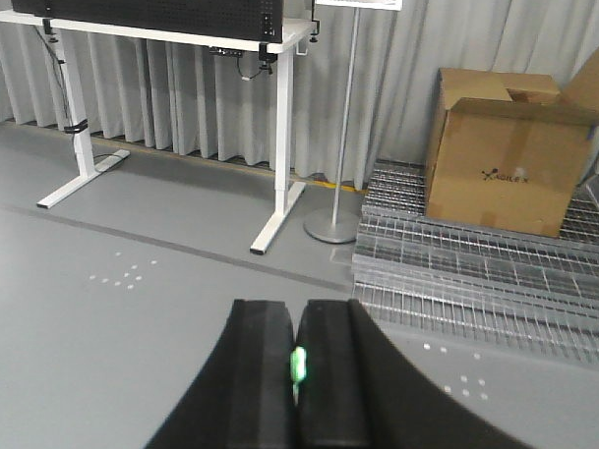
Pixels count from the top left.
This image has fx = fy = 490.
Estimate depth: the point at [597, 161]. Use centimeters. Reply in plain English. The distance between the lens and the point at [597, 161] is 217.8cm.
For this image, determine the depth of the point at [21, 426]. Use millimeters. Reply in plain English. In camera coordinates, the point at [21, 426] has a depth of 1287mm.
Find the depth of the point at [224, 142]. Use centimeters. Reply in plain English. The point at [224, 142] is at a depth of 260.4cm.
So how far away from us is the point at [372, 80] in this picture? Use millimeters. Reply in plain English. The distance between the lens and the point at [372, 80] is 2215mm.
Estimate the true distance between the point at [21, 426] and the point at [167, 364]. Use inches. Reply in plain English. distance from the point at [21, 426] to the point at [167, 364] is roughly 15.6in
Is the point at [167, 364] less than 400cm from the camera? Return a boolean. true
